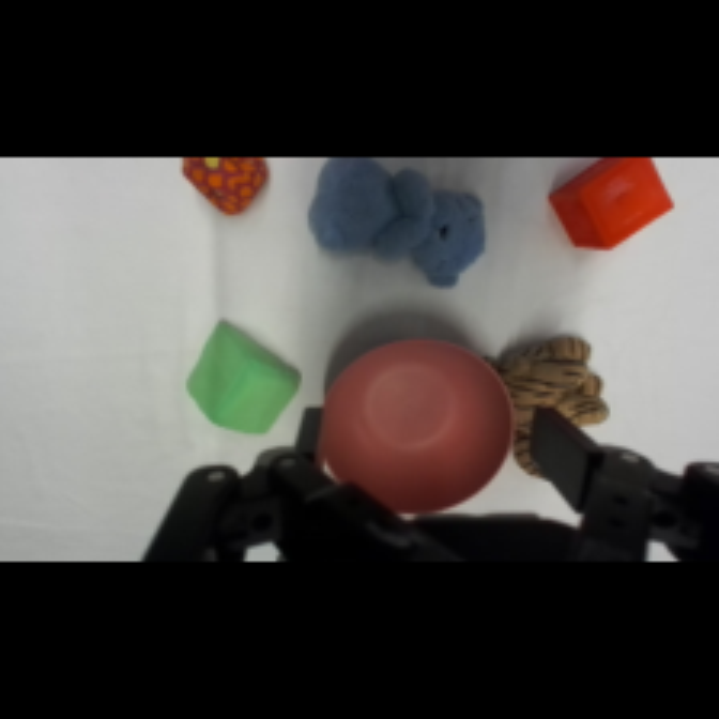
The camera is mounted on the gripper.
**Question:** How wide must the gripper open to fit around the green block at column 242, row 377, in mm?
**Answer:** about 98 millimetres

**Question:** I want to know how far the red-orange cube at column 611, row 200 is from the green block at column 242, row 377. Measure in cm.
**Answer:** about 33.8 centimetres

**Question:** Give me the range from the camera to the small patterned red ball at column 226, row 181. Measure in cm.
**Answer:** about 29.9 centimetres

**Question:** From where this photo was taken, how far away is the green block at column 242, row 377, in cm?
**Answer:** about 35.2 centimetres

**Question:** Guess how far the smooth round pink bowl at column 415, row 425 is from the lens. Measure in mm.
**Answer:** about 410 millimetres

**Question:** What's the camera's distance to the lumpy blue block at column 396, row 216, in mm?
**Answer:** about 305 millimetres

